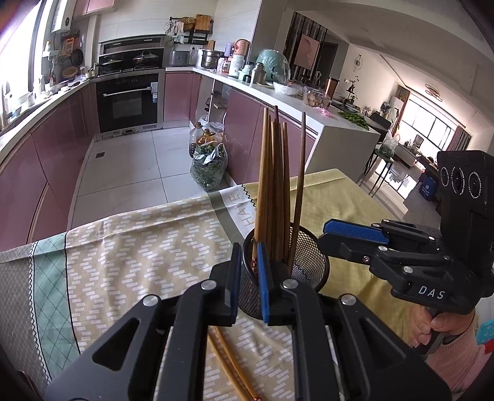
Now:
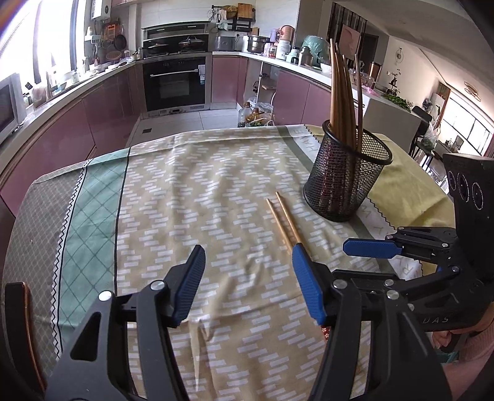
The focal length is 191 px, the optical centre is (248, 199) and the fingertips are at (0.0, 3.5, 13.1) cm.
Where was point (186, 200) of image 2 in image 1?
[122, 310]
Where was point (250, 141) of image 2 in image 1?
[179, 222]
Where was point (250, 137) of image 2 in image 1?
[179, 217]
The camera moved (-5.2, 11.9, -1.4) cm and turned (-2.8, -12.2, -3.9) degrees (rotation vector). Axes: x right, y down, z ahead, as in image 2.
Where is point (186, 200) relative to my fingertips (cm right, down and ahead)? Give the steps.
Match in image 1: (122, 310)
Lens distortion: too large to triangulate
Estimated depth ≈ 21.9 cm
Right of the camera ≈ -7.4 cm
Down from the camera ≈ 0.1 cm
From the fingertips = (right, down, depth) − fingertips = (-7.4, 0.1, 21.9) − (0.0, 3.5, 13.1) = (-7.4, -3.4, 8.8) cm
Would the fingertips close on that exact spot? no
